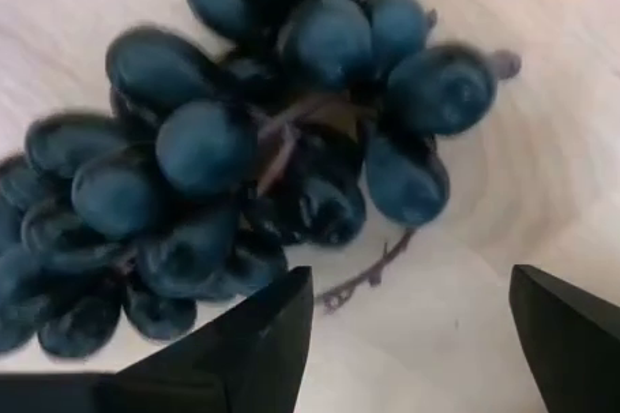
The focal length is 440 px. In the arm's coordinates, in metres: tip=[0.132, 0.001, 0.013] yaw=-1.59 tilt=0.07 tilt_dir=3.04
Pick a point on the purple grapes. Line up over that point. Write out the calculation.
Purple grapes: at (232, 164)
Where the gripper would land: (403, 230)
Offset right in the image ≈ -0.040 m
Offset up in the image ≈ 0.031 m
Image right, in the arm's axes = (cos(yaw), sin(yaw)) = (cos(-1.59), sin(-1.59)) = (-0.019, -1.000)
Image up, in the arm's axes = (-sin(yaw), cos(yaw)) = (1.000, -0.019)
Move = offset right × image right + offset up × image up = -0.040 × (-0.019, -1.000) + 0.031 × (1.000, -0.019) = (0.032, 0.039) m
Goal = tip + move = (0.132, 0.001) + (0.032, 0.039) = (0.164, 0.040) m
Length of the move = √(0.032² + 0.039²) = 0.050 m
Lined up before moving (within 0.02 m)? 0.050 ≥ 0.02, so no
